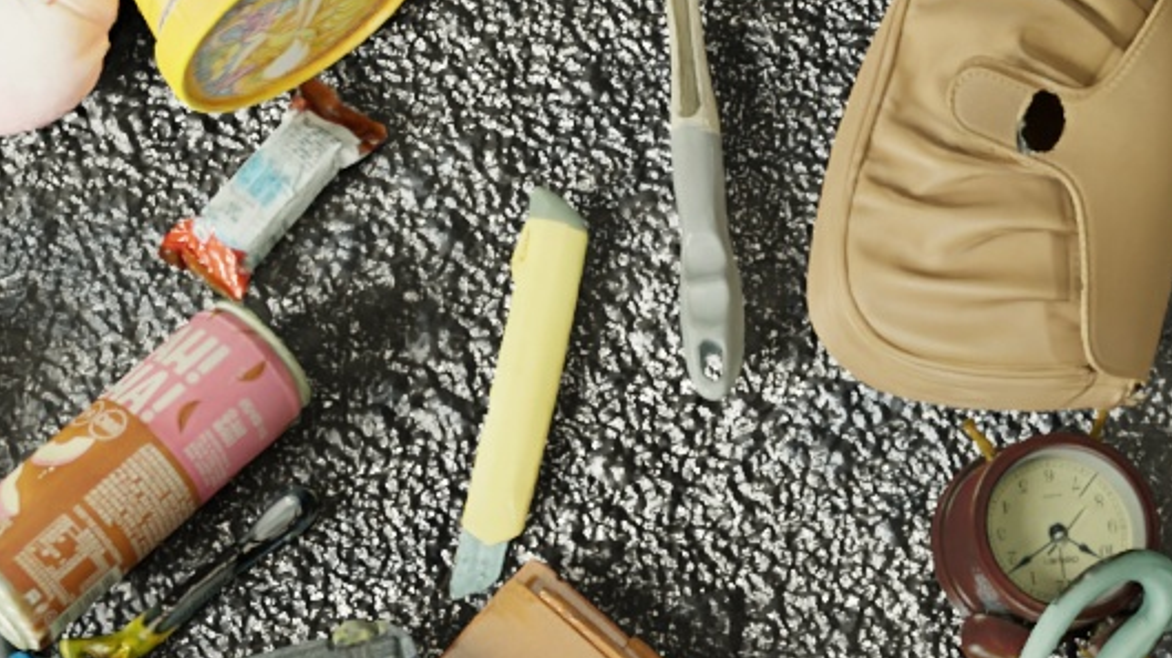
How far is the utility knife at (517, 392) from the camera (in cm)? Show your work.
Edges: (561, 198), (484, 595)
Real size across the line of sight ≈ 16.5 cm
Size in pixels = sqrt((561 - 484)^2 + (595 - 198)^2) = 404 px
Focal length ≈ 2030 px
Distance from the camera = focal length * real size / size in pixels = 2030 * 16.5 / 404 = 82.9 cm
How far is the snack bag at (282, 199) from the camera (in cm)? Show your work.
Edges: (348, 105), (196, 274)
Real size across the line of sight ≈ 9.4 cm
Size in pixels = sqrt((348 - 196)^2 + (274 - 105)^2) = 227 px
Distance from the camera = focal length * real size / size in pixels = 2030 * 9.4 / 227 = 84.1 cm
